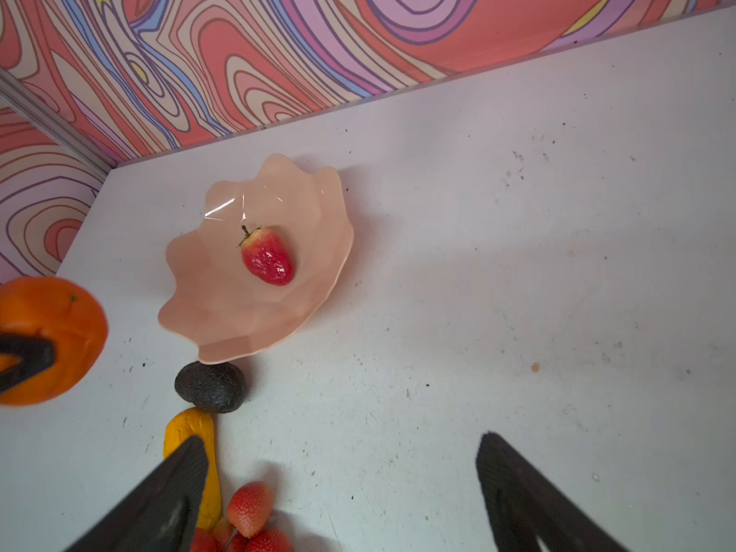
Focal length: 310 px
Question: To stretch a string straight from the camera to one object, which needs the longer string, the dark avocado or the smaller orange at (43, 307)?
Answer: the dark avocado

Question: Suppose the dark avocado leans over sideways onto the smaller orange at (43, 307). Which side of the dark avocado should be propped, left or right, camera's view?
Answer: left

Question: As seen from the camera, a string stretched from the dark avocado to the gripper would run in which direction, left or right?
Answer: right

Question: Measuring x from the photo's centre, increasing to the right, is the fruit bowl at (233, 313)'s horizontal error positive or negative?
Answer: negative

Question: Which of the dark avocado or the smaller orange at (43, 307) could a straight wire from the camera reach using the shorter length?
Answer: the smaller orange

